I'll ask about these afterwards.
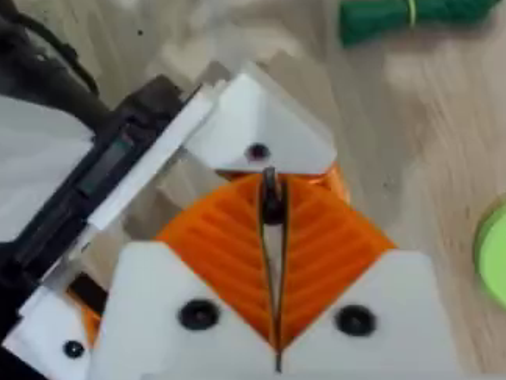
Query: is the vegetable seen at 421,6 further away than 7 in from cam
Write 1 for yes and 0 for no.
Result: 1
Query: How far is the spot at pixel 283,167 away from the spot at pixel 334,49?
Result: About 7 in.
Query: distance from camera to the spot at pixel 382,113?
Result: About 16 in.
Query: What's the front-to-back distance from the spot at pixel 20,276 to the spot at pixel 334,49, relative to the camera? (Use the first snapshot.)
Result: About 6 in.
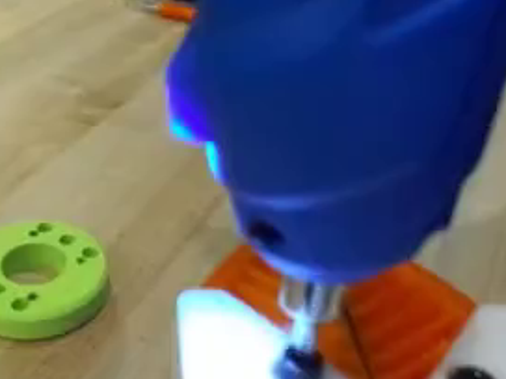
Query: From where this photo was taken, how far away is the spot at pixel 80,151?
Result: About 21 in.
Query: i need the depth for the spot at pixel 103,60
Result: About 26 in.
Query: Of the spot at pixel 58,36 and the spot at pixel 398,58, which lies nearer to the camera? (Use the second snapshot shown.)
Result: The spot at pixel 398,58.
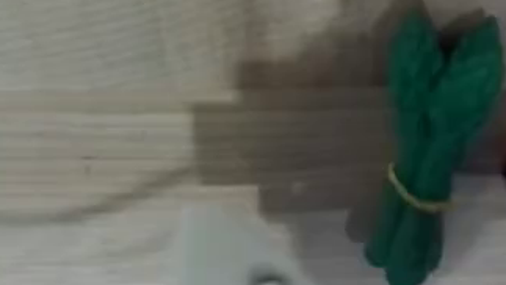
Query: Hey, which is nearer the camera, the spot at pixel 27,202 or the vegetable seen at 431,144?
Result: The vegetable seen at 431,144.
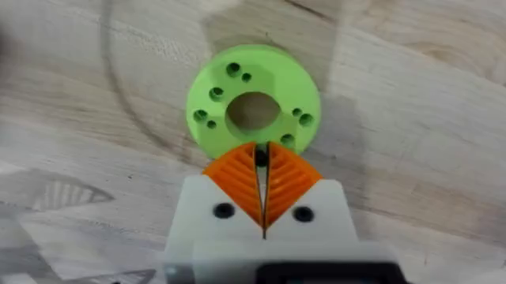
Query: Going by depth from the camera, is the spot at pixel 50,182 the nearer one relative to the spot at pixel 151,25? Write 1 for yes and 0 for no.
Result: 0
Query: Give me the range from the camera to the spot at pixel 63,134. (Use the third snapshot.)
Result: About 7 in.
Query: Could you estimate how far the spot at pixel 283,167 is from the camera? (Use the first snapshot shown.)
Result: About 9 in.
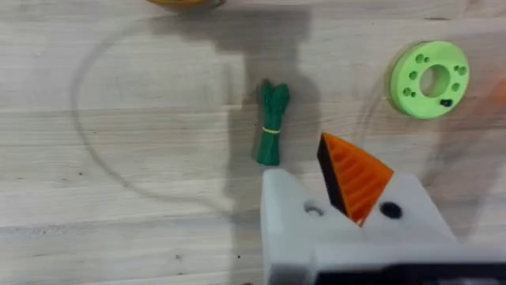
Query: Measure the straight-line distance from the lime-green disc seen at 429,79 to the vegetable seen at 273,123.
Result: About 8 in.
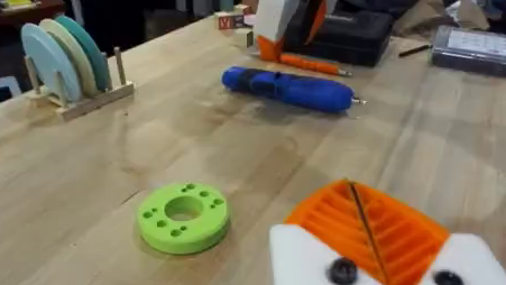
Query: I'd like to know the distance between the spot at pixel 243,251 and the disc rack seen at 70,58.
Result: About 14 in.
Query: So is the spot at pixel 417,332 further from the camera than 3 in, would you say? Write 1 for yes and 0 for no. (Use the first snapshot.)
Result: 1
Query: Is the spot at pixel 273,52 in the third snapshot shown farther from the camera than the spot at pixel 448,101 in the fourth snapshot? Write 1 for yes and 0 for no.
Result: 0
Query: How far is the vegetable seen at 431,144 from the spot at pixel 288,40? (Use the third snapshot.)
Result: About 2 in.
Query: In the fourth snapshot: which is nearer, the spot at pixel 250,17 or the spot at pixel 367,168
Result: The spot at pixel 250,17.
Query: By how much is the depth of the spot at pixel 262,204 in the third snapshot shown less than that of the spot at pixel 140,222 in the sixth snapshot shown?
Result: 7 in.
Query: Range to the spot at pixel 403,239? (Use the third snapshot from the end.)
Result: About 11 in.
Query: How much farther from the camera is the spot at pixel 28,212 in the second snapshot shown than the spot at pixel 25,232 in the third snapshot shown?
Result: 10 in.
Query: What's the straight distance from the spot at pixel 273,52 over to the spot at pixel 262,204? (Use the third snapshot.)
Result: About 2 in.
